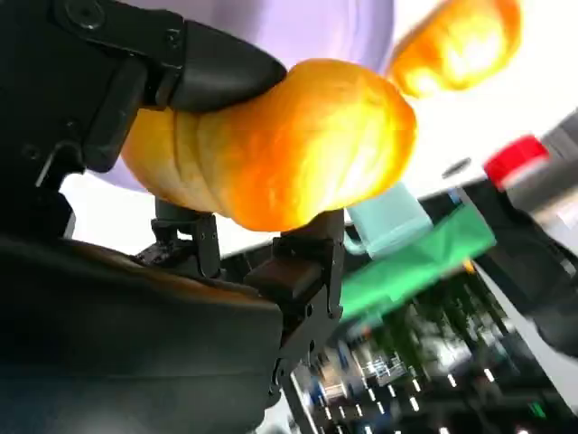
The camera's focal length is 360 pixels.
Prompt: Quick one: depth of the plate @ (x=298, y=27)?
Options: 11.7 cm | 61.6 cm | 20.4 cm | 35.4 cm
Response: 20.4 cm

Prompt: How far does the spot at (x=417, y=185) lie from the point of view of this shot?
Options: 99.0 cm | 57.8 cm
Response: 57.8 cm

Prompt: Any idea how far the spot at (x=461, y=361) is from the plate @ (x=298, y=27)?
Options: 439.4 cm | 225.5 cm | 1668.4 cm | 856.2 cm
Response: 439.4 cm

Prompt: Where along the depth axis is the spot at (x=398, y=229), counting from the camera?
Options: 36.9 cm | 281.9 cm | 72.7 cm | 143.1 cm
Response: 36.9 cm

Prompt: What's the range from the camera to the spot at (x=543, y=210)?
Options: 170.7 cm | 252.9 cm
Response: 170.7 cm

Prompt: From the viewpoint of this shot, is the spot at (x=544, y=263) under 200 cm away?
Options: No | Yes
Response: Yes

